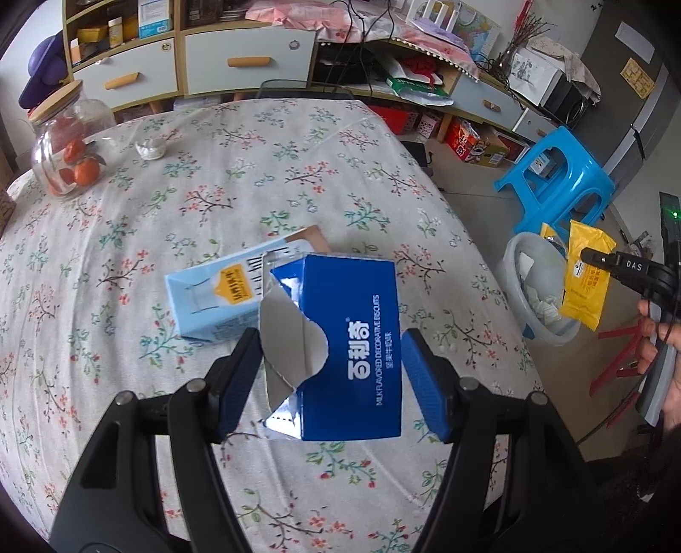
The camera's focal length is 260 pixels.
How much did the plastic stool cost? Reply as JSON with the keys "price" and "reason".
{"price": null, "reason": "The photo doesn't show what the stool cost."}
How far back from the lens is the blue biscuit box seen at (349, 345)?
approximately 108 mm
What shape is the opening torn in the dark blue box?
The torn opening has an irregular, curved edge.
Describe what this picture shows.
A two-jawed gripper is positioned around a box on a table with a flowered cloth, while a hand on the right holds another gripper with a yellow packet by a bin.
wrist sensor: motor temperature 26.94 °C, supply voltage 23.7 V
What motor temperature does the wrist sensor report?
26.94 °C
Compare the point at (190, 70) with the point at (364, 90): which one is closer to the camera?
the point at (190, 70)
